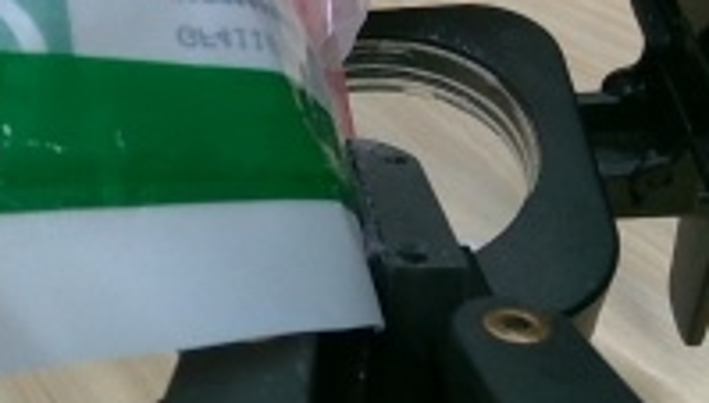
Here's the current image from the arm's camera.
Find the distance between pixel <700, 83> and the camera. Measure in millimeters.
Close to 117 millimeters.
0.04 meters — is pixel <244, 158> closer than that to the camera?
nope
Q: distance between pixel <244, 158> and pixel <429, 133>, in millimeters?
It's about 178 millimeters.
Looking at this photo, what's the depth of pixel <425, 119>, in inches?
Roughly 9.9 inches.
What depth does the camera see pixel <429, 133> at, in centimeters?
Looks like 24.8 centimeters.
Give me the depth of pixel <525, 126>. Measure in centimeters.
13.2 centimeters from the camera.
